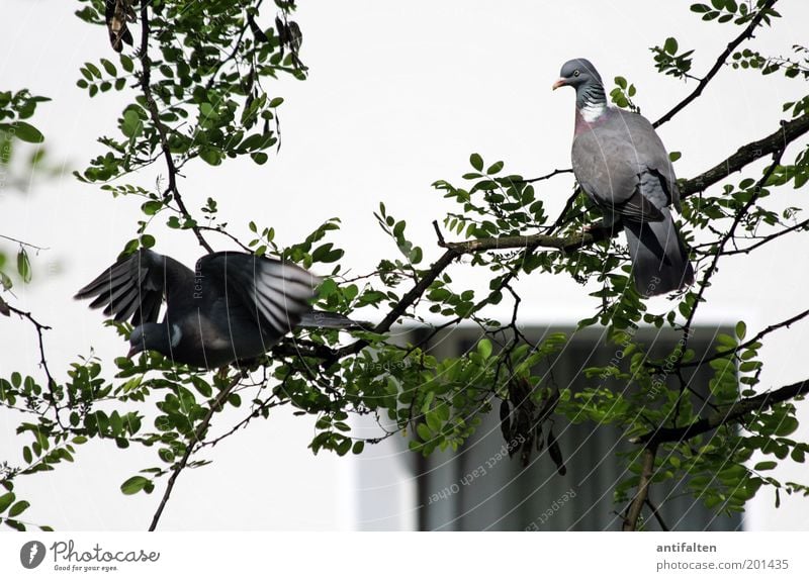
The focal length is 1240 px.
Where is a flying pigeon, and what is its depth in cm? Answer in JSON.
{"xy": [208, 304], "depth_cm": 189.6}
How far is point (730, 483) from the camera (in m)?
2.340
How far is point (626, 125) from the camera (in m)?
2.223
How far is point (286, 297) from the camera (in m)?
1.802
